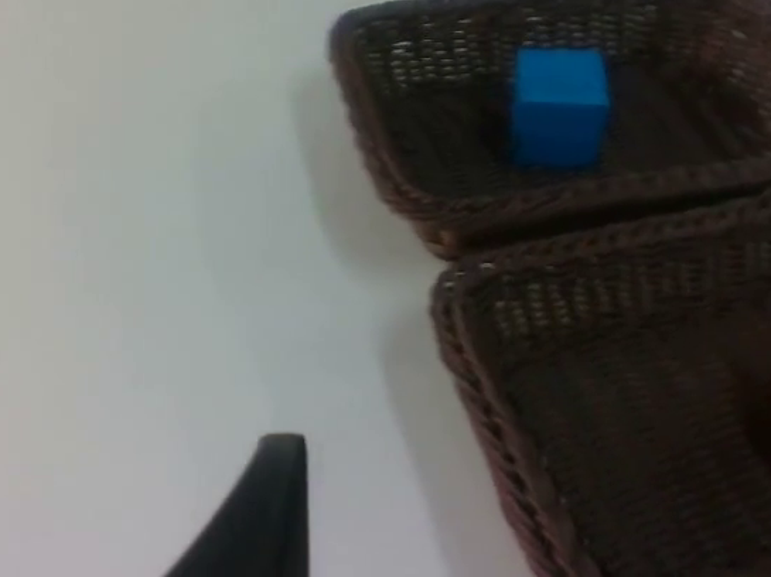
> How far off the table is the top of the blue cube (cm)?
6.9
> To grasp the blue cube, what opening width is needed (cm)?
5.3
